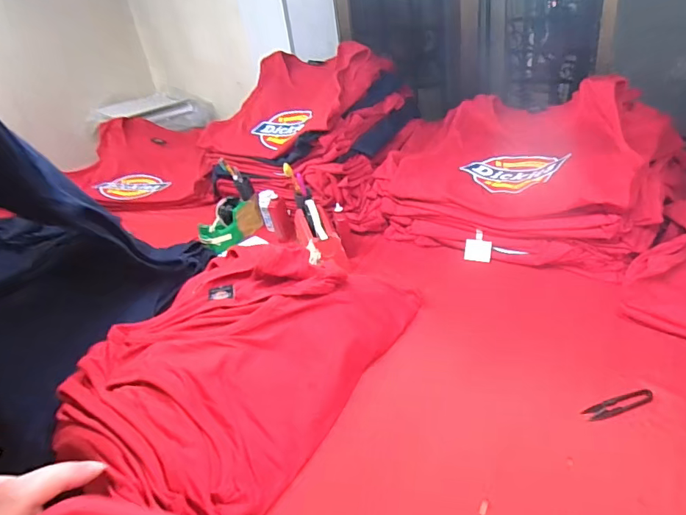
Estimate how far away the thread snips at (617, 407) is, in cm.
60.9
